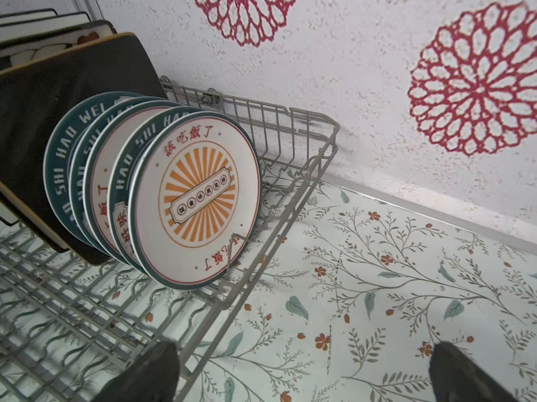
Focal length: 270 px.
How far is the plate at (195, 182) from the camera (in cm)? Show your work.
Real size ≈ 17.2 cm
Edges: (189, 289), (198, 112)
Size in pixels = √((198 − 189)² + (289 − 112)²) = 177 px
Distance = focal length × real size ÷ size in pixels = 270 × 17.2 ÷ 177 = 26.2 cm
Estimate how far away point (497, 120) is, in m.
0.344
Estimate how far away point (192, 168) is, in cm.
27.7
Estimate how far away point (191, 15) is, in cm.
46.3
